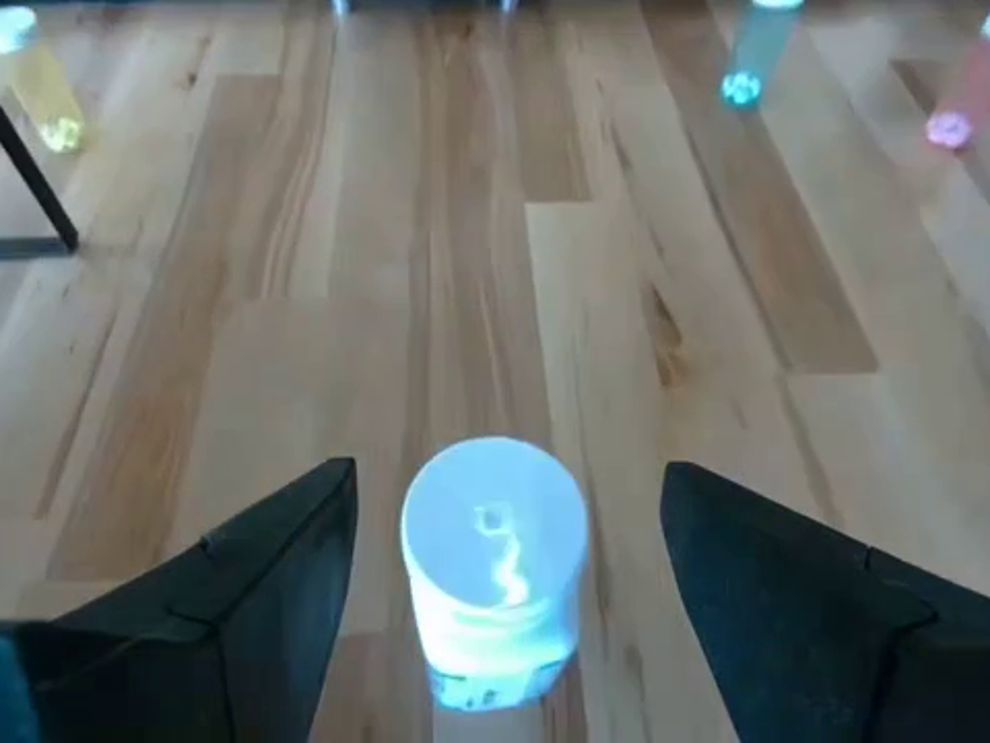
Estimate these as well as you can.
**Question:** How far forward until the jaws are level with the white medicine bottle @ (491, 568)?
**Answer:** 1.5 cm

